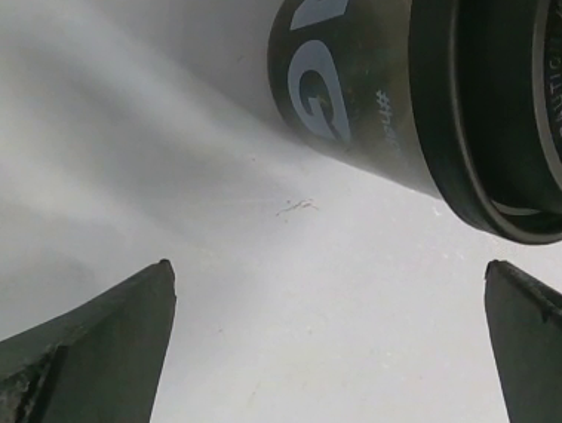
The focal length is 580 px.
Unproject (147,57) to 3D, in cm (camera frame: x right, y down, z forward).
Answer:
(-4.0, -4.7, 17.9)

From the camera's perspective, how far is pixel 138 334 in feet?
0.416

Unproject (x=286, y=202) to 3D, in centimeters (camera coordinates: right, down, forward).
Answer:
(0.3, -0.3, 21.1)

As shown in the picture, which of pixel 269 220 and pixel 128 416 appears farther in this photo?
pixel 269 220

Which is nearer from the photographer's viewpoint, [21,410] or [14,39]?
[21,410]

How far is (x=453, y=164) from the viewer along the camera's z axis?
0.402ft

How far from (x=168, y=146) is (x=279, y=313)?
74 mm

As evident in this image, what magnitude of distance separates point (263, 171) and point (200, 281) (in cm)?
4.3

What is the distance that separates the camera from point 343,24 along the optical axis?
0.151 metres

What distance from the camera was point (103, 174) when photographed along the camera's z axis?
178mm

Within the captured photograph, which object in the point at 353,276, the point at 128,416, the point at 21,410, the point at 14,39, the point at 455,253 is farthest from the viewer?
the point at 455,253

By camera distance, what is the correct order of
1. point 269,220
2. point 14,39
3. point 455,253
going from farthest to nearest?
point 455,253 > point 269,220 > point 14,39

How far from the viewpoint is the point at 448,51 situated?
11.5 centimetres

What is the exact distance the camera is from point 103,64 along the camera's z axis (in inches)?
6.83

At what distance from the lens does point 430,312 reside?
25.6 cm

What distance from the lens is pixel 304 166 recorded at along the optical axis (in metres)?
0.212

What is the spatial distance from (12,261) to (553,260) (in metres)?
0.256

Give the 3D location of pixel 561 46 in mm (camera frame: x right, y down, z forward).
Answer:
(57, -34, 113)

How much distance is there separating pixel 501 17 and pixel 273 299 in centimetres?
13.3

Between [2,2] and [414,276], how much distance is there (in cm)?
17.9

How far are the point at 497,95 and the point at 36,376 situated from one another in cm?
9.7

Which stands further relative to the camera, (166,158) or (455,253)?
(455,253)

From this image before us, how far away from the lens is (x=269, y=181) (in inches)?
8.12
